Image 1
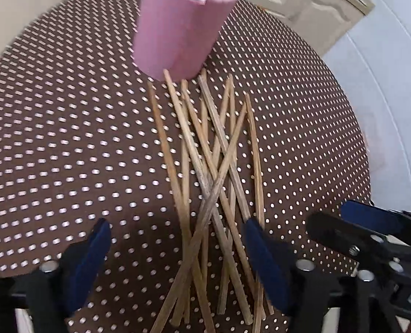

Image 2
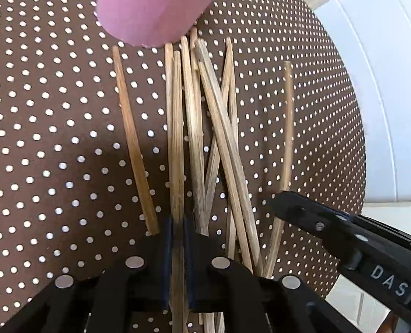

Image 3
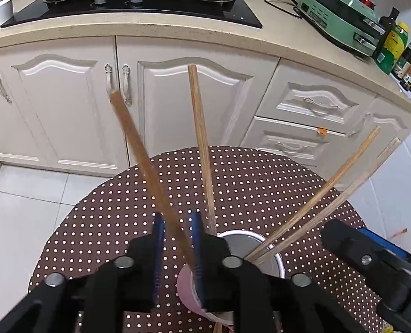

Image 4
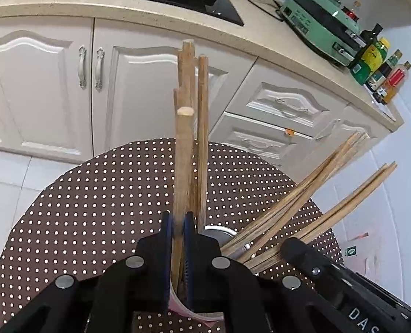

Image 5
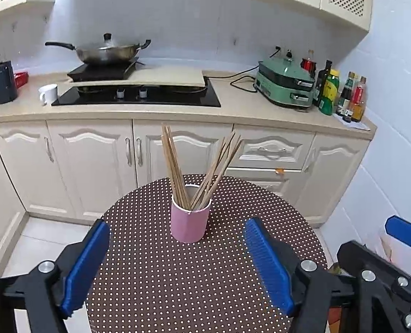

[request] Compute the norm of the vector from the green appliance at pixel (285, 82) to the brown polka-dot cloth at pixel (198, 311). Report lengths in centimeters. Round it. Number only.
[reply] 94
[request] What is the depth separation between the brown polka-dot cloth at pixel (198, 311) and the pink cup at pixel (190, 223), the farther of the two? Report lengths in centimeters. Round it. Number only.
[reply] 8
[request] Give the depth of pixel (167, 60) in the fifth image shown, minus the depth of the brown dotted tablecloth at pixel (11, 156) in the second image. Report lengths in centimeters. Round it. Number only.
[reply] 110
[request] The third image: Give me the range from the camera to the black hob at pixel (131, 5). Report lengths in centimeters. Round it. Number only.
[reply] 44
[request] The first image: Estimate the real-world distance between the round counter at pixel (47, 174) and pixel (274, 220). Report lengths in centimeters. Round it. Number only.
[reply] 25
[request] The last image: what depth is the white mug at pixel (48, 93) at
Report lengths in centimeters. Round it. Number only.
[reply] 79
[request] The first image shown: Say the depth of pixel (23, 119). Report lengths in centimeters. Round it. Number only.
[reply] 18
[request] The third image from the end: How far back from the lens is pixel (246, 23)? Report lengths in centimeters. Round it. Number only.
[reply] 48
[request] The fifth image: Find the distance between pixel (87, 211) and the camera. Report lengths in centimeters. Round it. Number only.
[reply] 114
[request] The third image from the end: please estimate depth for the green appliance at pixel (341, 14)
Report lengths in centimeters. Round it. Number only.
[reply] 50
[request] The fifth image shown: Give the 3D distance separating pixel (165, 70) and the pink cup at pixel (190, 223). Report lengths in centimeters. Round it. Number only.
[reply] 84
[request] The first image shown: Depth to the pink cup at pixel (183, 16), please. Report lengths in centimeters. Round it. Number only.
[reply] 17
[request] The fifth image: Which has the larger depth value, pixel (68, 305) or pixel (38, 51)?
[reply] pixel (38, 51)
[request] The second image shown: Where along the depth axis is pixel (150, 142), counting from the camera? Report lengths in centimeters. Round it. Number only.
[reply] 16
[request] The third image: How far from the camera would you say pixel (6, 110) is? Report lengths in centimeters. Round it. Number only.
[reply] 56
